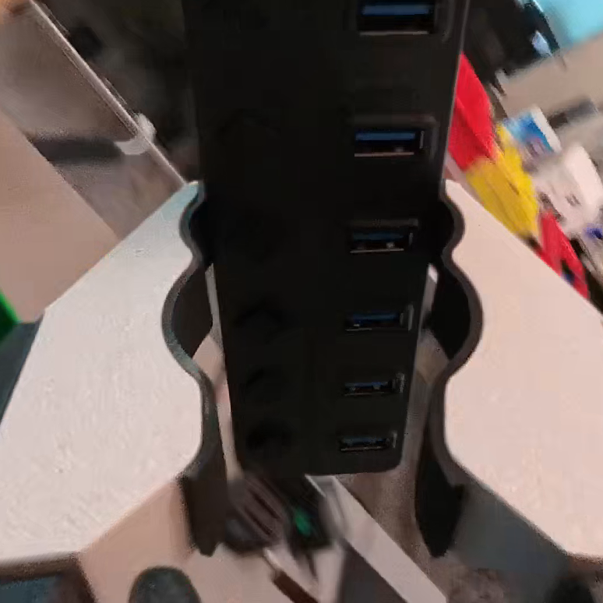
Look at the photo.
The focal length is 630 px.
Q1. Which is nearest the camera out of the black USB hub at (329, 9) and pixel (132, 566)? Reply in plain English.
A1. Pixel (132, 566) is nearer.

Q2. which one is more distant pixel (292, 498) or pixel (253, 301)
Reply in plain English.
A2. Pixel (292, 498) is farther.

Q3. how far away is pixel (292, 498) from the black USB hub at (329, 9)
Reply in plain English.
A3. Around 64.5 cm, point to point.

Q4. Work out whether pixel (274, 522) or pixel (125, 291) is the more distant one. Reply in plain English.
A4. Pixel (274, 522) sits farther back.

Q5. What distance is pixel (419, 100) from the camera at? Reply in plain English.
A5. It's roughly 10.5 cm from the lens.

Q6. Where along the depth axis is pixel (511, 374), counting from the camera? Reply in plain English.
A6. Somewhere near 8.3 cm.

